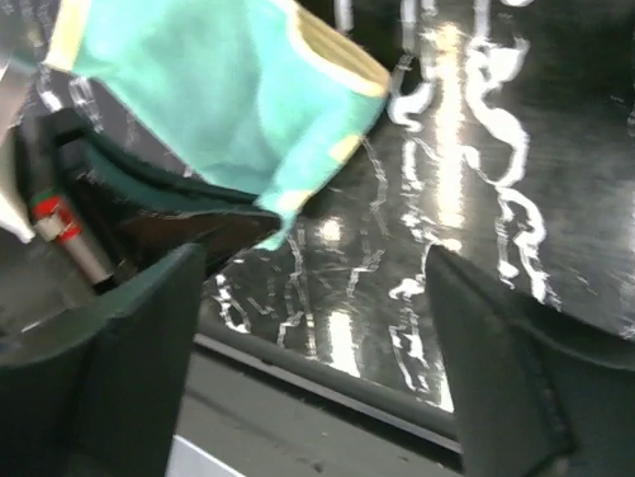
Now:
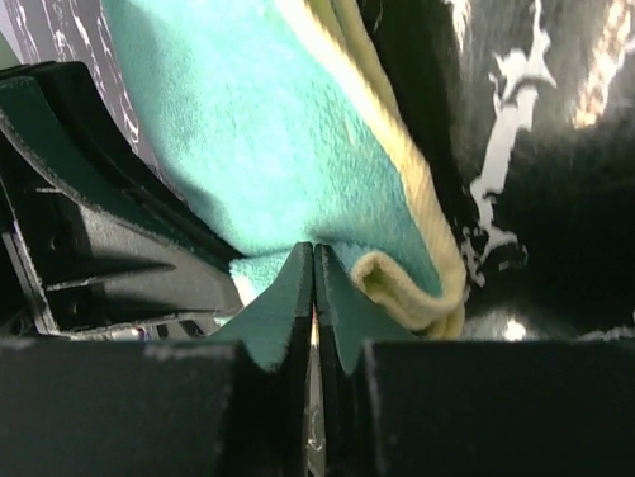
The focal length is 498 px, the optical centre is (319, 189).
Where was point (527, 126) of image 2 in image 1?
out of view
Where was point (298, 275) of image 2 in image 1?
on the gripper
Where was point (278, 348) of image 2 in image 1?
on the gripper
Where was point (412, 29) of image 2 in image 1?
out of view
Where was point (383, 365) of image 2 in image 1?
on the gripper
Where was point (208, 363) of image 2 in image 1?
on the gripper
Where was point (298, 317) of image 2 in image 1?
on the gripper
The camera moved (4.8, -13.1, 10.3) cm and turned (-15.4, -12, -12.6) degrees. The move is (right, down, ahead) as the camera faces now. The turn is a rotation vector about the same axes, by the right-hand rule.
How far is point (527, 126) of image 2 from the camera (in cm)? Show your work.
In image 1: out of view, so can't triangulate
Estimated depth ≈ 9.3 cm
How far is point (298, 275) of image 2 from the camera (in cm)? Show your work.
In image 1: it moves with the camera, so can't triangulate
Estimated depth ≈ 11.3 cm
